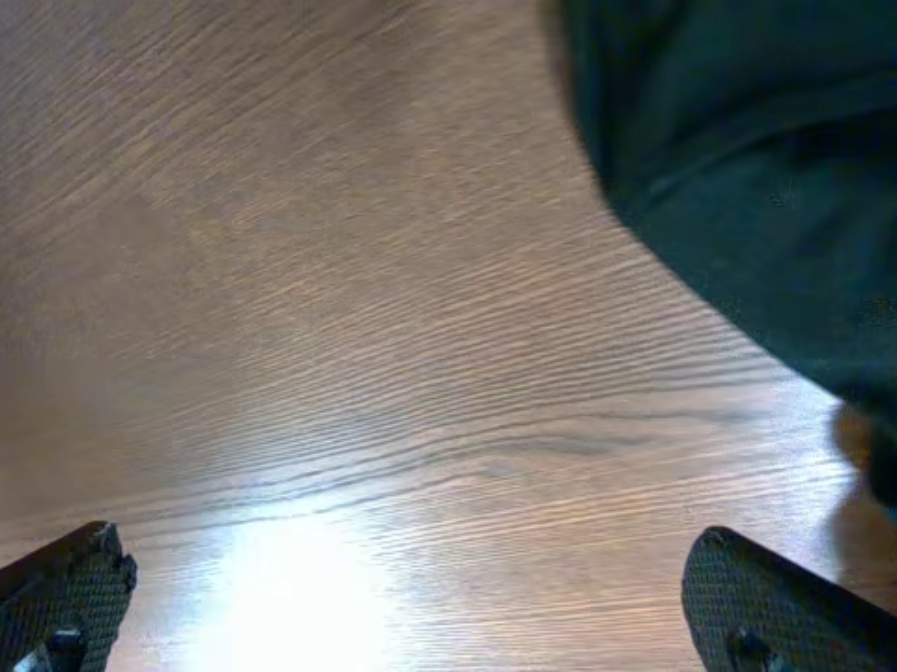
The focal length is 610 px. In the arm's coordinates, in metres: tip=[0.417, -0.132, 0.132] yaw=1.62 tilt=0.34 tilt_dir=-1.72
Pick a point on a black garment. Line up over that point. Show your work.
Black garment: at (795, 120)
Going straight down, the gripper lands at: (533, 302)
Gap right in the picture ≈ 0.065 m
Gap up in the picture ≈ 0.063 m
Picture right, in the arm's axes = (cos(yaw), sin(yaw)) = (cos(1.62), sin(1.62)) = (-0.049, 0.999)
Picture up, in the arm's axes = (-sin(yaw), cos(yaw)) = (-0.999, -0.049)
Move = gap right · picture right + gap up · picture up = 0.065 · (-0.049, 0.999) + 0.063 · (-0.999, -0.049) = (-0.066, 0.062) m
Target = tip + move = (0.417, -0.132) + (-0.066, 0.062) = (0.351, -0.070) m
Length of the move = √((-0.066)² + 0.062²) = 0.091 m
Lined up already (within 0.02 m)? 0.091 ≥ 0.02, so no
